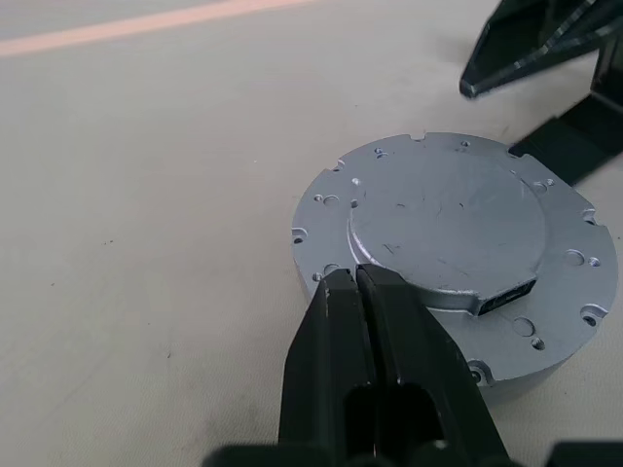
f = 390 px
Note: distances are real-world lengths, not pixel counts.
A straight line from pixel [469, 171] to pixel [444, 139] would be 22 millimetres long.
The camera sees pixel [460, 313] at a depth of 103 millimetres.
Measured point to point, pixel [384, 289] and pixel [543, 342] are 49 millimetres apart.
